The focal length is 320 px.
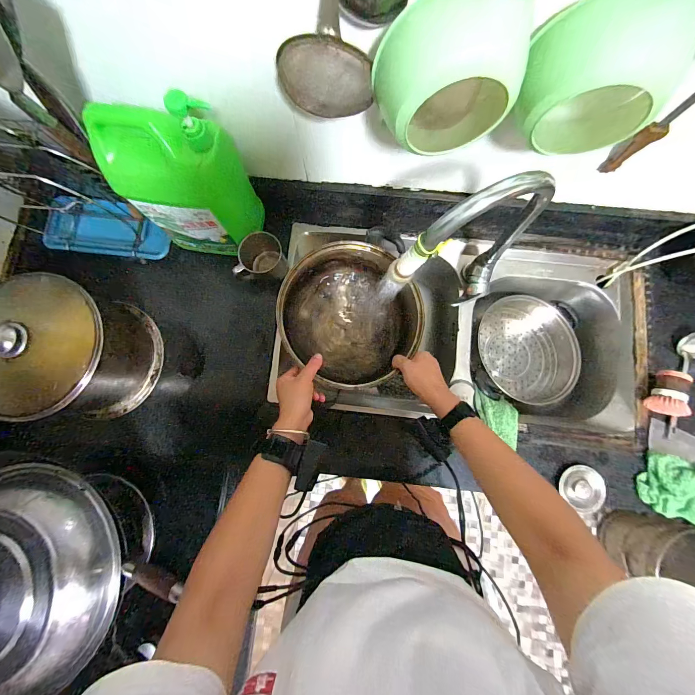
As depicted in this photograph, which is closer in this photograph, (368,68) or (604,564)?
(604,564)

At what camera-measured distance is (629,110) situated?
354 mm

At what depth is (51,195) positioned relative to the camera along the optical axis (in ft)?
2.104

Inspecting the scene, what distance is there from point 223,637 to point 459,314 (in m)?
0.636

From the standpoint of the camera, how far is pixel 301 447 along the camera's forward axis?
17.54 inches

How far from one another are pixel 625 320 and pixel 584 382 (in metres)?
0.157

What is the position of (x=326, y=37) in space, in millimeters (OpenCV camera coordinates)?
(-23, -334, 341)

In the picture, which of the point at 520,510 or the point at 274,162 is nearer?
the point at 520,510

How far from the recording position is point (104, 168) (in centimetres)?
46.5

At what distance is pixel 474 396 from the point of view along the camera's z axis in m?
0.655

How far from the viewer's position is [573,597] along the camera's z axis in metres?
0.301

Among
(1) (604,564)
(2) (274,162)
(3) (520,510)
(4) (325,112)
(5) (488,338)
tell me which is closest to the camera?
(1) (604,564)

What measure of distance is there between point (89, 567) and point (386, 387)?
50.0cm

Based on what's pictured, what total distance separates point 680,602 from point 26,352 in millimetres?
776

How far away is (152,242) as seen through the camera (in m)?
0.664

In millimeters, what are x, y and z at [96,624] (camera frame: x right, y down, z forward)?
(-349, 385, 440)

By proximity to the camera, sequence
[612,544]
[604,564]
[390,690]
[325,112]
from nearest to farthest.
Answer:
[390,690]
[604,564]
[325,112]
[612,544]

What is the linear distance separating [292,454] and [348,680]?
23.6 cm

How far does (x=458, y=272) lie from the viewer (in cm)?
68.9

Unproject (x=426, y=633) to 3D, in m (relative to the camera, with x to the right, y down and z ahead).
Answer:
(0.067, 0.242, 0.268)

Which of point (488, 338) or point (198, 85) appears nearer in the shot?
point (198, 85)

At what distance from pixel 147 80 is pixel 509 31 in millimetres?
501

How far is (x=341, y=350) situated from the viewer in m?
0.636
